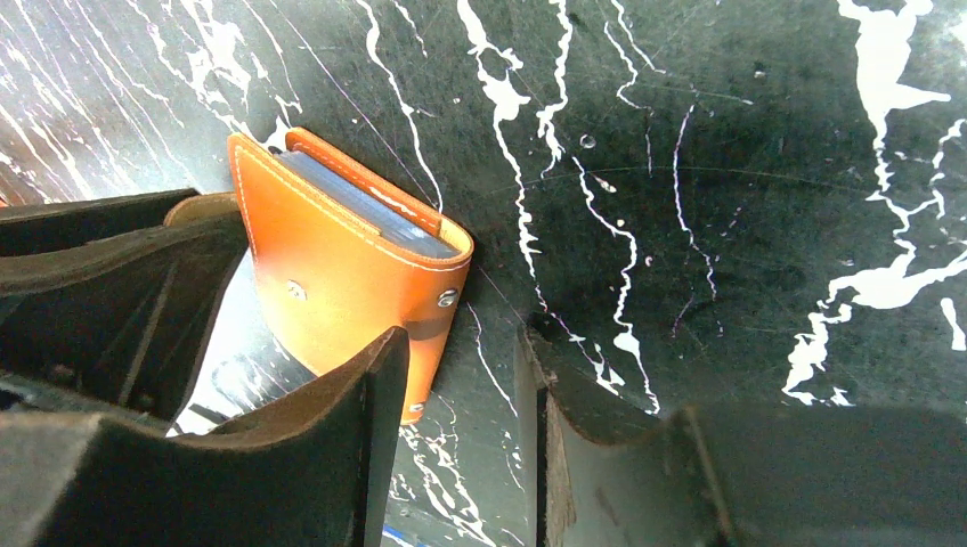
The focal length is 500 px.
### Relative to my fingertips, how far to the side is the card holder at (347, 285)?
Left: 3.4 centimeters.

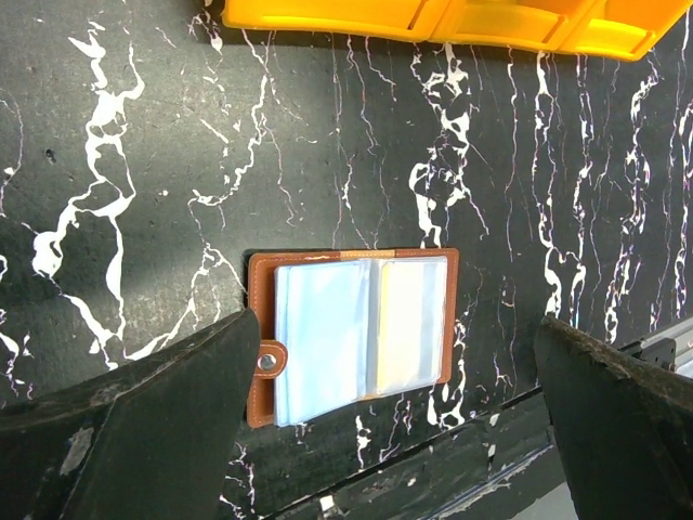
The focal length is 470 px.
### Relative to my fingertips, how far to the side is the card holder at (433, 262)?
Right: 2.6 centimeters.

